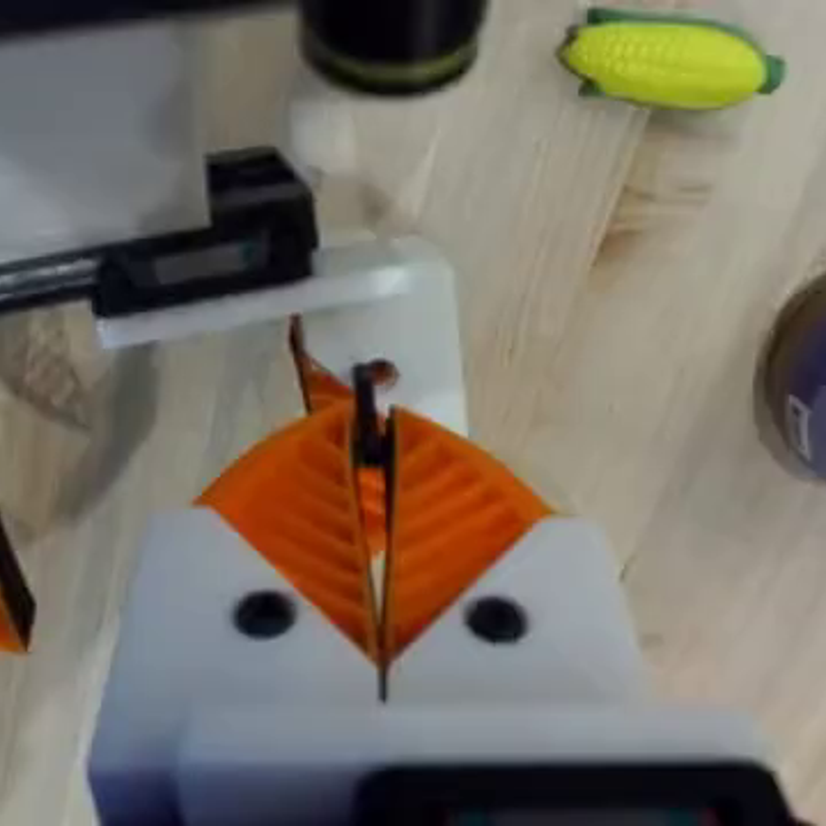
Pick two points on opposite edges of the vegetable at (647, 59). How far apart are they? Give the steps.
Actual span ≈ 9.4 cm
Edge pixels: (558, 48), (784, 76)
Span in pixels = √((784 - 558)² + (76 - 48)²) = 228 px
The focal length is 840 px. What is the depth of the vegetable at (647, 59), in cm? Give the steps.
Distance = focal length × actual span / span in pixels = 840 × 9.4 / 228 = 34.6 cm
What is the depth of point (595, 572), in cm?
16.1
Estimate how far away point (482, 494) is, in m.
0.180
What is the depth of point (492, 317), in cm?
40.9
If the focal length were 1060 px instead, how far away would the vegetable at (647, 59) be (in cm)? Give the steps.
Distance = focal length × actual span / span in pixels = 1060 × 9.4 / 228 = 43.7 cm
